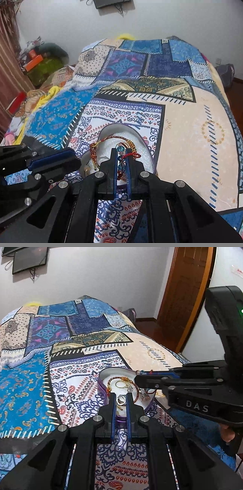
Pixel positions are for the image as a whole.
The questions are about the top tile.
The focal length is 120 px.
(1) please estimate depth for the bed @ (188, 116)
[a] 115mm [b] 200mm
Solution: b
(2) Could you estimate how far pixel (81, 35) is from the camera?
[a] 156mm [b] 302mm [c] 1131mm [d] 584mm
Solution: c
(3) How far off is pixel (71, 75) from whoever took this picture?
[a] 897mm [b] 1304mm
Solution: a
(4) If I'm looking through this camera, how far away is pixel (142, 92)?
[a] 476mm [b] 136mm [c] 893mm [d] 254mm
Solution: d
